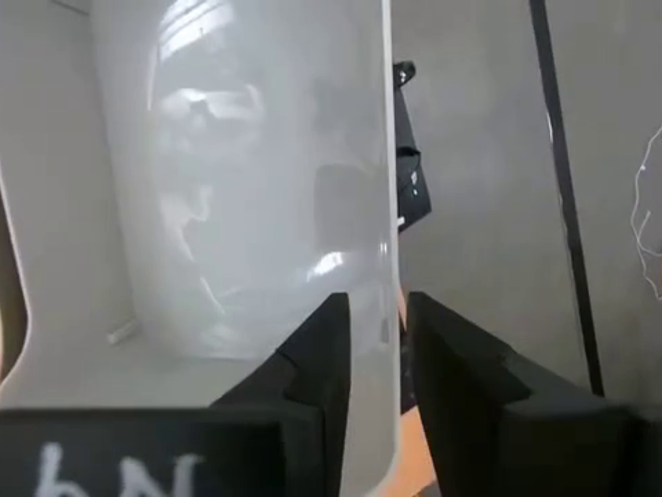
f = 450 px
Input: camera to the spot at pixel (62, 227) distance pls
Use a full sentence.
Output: The depth at the spot at pixel (62, 227) is 25 centimeters.
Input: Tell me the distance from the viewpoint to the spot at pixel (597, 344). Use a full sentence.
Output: The estimated depth of the spot at pixel (597, 344) from the camera is 171 centimeters.
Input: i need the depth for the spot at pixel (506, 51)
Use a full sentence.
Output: Along the camera's viewing axis, the spot at pixel (506, 51) is 133 centimeters out.
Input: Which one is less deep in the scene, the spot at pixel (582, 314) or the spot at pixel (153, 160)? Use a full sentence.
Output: The nearer to the camera, of the spot at pixel (582, 314) and the spot at pixel (153, 160), is the spot at pixel (153, 160).
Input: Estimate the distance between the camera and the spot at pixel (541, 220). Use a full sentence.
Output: The estimated depth of the spot at pixel (541, 220) from the camera is 149 centimeters.
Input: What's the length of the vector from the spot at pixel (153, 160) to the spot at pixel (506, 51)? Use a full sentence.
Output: The 3D distance between the spot at pixel (153, 160) and the spot at pixel (506, 51) comes to 136 centimeters.
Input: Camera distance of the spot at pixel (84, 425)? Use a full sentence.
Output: The distance between the lens and the spot at pixel (84, 425) is 3 centimeters.
